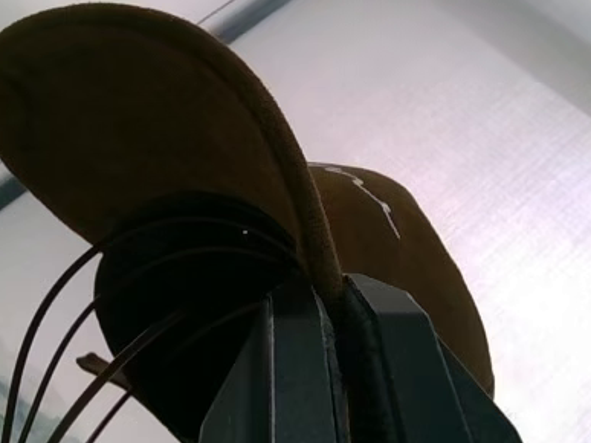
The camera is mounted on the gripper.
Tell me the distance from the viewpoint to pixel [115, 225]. 14.8 centimetres
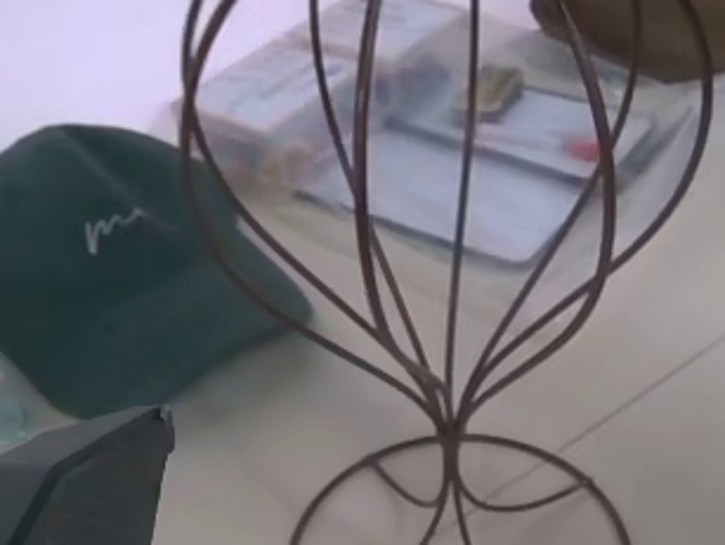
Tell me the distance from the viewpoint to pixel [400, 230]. 61.6 centimetres
